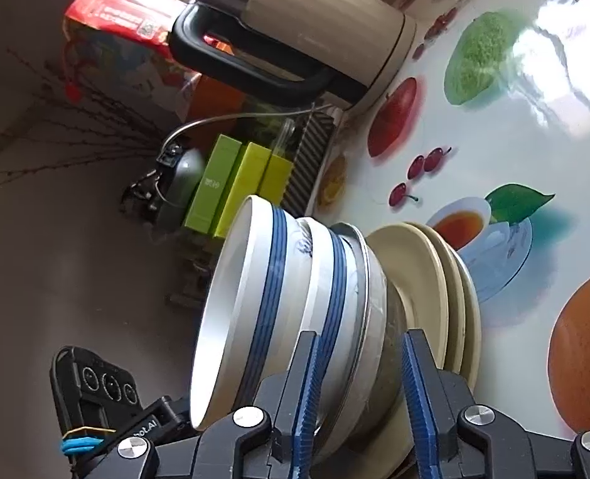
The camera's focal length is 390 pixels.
Roughly how much farther back than point (434, 462) is point (523, 59)? Reply in plain English. Behind point (434, 462), at a greater camera distance, sits point (523, 59), by 11.6 centimetres.
Work out how far point (343, 7) is from point (565, 373). Reply in plain English. Going straight from point (343, 7) to point (565, 373) covers 38.5 centimetres.
Depth of point (340, 419) from the viewer? Reply in plain English. The estimated depth of point (340, 419) from the camera is 13.5 centimetres.
What's the z-distance of point (343, 7) from the camera? Reply in plain English. Looking through the camera, point (343, 7) is about 35.1 centimetres away.
